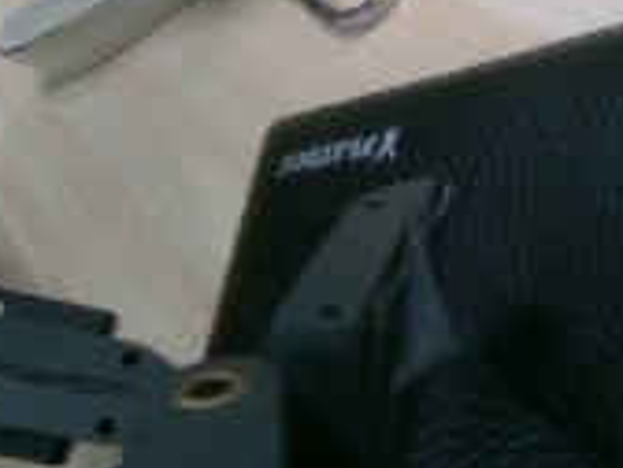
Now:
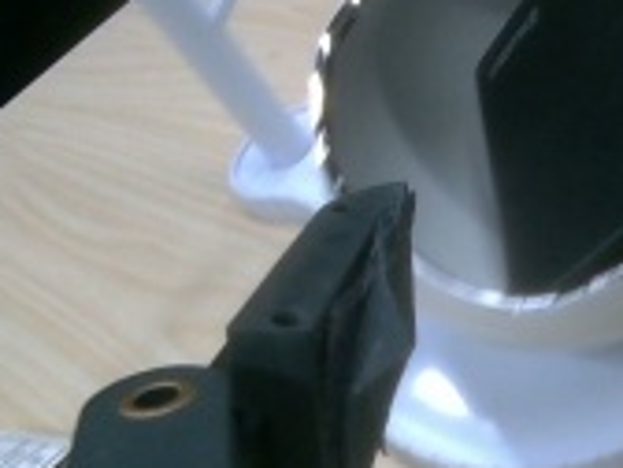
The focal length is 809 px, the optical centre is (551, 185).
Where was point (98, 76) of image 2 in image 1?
out of view
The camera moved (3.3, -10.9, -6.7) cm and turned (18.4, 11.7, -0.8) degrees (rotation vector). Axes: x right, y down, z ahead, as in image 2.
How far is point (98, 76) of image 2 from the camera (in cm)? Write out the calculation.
In image 1: out of view, so can't triangulate
Depth by eye: about 49.5 cm
